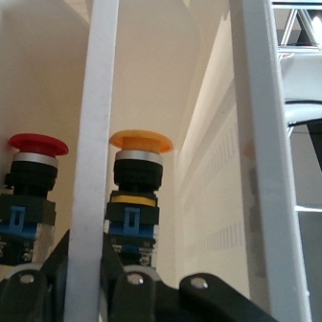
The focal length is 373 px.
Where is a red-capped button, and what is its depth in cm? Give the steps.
Position in the image: (38, 144)
Edges: (8, 139), (68, 149)
Span in the image = sqrt((68 - 8)**2 + (149 - 139)**2) = 61 px
Real span ~ 3.8 cm
Depth = focal length * real span / span in the image = 373 * 3.8 / 61 = 23.2 cm
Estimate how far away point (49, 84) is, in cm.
29.5
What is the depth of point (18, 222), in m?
0.213
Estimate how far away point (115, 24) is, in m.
0.170
